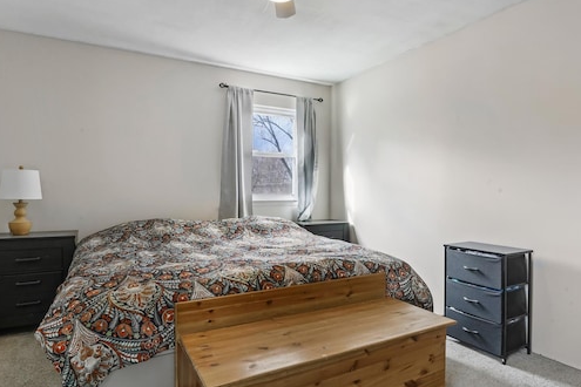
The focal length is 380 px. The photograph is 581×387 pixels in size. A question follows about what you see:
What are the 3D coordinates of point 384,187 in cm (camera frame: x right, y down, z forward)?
(98, -7, 391)

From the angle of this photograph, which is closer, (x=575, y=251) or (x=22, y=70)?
(x=575, y=251)

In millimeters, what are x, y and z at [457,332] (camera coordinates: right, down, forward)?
(1200, 997, 2663)

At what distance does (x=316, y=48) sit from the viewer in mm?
3547

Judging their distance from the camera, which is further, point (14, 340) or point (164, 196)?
point (164, 196)

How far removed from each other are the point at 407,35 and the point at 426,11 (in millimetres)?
459

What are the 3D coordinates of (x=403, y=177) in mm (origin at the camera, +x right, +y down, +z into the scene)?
(1106, -156, 3648)

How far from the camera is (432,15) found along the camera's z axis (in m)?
2.79

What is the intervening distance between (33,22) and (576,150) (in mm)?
4059

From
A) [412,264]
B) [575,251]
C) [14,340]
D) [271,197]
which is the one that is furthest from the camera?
[271,197]

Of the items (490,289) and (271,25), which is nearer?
(490,289)

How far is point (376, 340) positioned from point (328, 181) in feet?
10.7

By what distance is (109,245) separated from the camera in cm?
299

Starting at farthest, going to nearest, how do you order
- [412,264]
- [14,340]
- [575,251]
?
[412,264] > [14,340] > [575,251]

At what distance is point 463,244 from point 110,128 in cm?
322

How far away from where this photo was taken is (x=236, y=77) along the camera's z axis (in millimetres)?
4215

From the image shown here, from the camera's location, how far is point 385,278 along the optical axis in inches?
91.3

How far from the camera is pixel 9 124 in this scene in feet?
11.1

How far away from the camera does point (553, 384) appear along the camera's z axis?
206cm

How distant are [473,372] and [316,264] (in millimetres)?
1162

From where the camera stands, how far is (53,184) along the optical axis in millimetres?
3488

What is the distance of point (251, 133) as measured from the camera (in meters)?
4.21

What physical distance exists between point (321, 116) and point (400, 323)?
10.8 ft
